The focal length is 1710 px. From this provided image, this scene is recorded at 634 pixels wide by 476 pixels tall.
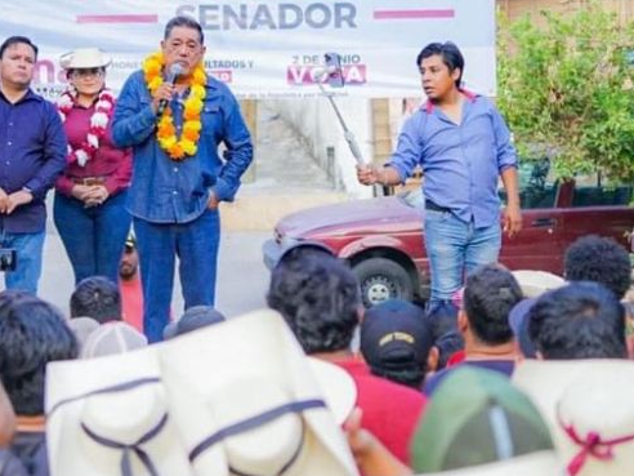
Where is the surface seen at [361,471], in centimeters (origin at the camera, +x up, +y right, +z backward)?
(-49, 9, -368)

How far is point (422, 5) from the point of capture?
1099 cm

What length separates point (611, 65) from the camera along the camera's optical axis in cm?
1560

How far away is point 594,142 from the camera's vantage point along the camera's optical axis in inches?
586

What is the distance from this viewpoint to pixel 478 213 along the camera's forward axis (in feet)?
32.1

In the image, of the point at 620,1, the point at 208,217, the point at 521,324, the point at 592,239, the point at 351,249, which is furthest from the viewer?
the point at 620,1

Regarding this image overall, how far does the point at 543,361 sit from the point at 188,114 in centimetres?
543

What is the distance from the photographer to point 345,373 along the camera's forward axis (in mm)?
4040

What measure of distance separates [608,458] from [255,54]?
7621 mm

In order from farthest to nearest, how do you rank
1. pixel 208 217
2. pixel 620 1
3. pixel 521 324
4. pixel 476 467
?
1. pixel 620 1
2. pixel 208 217
3. pixel 521 324
4. pixel 476 467

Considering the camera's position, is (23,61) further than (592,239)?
Yes

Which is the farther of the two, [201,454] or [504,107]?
[504,107]

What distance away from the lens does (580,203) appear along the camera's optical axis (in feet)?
51.0

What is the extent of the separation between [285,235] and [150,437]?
12.1m

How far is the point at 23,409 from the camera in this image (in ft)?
14.1

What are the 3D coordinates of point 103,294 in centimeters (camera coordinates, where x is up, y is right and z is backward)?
(-23, -87, -701)

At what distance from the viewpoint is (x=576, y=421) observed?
11.7ft

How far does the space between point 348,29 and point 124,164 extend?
6.61ft

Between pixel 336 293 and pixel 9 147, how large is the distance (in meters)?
5.13

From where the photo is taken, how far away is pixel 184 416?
3257 millimetres

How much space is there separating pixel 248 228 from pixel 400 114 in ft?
9.12

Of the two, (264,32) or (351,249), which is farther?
(351,249)

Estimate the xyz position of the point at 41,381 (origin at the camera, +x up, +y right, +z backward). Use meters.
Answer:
(-0.36, -0.70, -4.32)
